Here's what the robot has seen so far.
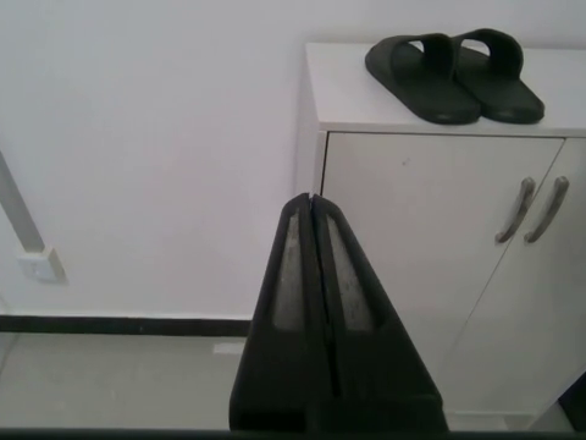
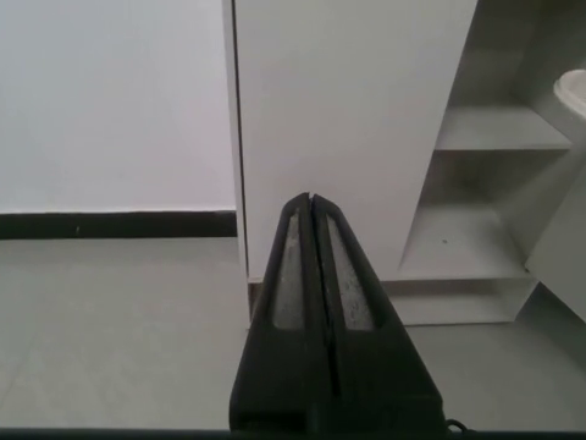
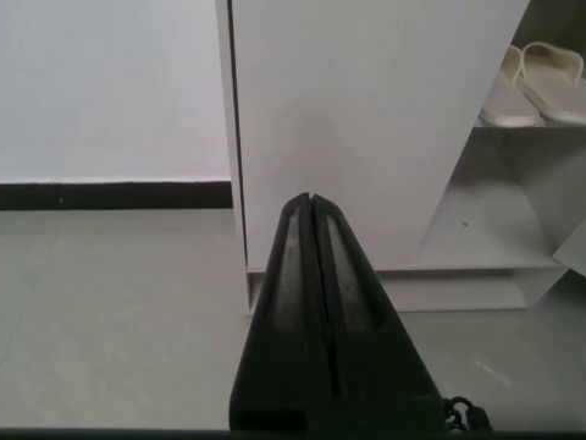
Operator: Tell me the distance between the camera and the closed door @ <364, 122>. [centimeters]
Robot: 34.9
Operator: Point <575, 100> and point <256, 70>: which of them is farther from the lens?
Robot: point <575, 100>
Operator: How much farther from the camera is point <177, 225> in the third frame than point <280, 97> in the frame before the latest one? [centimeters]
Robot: 29.1
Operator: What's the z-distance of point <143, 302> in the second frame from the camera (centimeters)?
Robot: 66.6
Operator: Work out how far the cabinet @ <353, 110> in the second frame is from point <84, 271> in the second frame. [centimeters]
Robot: 56.8
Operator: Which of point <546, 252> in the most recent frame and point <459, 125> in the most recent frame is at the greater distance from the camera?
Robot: point <546, 252> in the most recent frame
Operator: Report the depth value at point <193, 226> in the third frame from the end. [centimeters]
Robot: 71.7
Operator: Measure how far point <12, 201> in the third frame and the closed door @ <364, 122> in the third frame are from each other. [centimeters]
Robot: 62.0
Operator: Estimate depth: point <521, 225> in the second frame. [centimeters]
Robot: 61.2
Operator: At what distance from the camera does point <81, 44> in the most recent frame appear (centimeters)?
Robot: 50.4
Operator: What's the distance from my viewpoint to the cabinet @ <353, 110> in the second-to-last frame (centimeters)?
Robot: 40.9
